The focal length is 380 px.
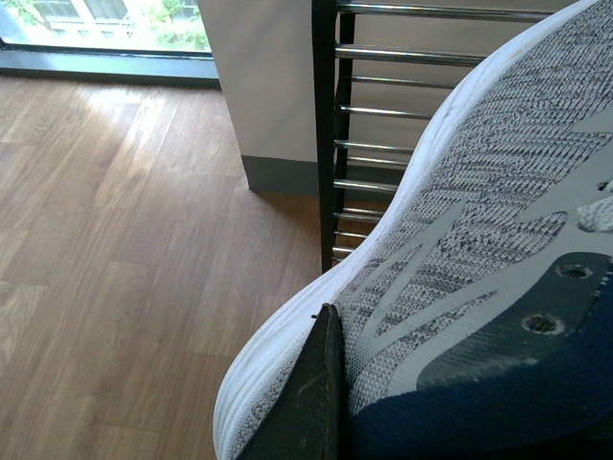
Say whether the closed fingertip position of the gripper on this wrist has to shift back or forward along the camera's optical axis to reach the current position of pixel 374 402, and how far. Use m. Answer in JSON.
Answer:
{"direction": "back", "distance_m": 0.036}

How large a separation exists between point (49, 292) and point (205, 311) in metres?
0.313

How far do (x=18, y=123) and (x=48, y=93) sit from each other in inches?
4.58

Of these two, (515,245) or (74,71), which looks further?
(74,71)

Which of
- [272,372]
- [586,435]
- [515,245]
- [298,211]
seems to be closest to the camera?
[586,435]

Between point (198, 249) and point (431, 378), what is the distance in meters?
0.725

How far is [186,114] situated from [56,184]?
0.340m

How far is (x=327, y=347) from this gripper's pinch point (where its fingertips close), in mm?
24

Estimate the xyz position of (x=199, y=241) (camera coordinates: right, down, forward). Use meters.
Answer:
(-0.211, 0.011, 0.763)

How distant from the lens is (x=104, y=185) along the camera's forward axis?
85.3 cm

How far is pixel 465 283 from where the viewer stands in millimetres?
81

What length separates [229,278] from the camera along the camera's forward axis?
71.6 centimetres

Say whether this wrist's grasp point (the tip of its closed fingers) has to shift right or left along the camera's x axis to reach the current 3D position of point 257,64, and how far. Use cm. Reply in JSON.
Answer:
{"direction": "left", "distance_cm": 7.6}

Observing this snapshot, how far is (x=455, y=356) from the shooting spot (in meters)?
0.068

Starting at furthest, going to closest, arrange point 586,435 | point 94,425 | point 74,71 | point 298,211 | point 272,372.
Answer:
point 74,71 > point 298,211 > point 94,425 > point 272,372 > point 586,435

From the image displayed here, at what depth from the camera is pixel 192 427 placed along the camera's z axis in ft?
1.901

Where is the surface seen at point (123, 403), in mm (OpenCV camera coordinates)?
(-292, 269, 606)

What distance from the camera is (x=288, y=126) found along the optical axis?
0.624m

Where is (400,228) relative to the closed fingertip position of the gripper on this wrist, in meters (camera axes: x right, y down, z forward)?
(0.019, -0.023, 0.011)

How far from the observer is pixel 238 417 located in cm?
10.5

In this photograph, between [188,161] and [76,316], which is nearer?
[76,316]

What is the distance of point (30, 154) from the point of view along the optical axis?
3.002ft

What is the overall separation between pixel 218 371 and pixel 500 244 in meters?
0.610

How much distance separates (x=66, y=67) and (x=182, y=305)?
783mm

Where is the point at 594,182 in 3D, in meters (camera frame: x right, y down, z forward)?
(0.065, -0.012, 0.085)

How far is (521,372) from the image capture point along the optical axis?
0.062m

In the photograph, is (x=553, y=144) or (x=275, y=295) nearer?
(x=553, y=144)
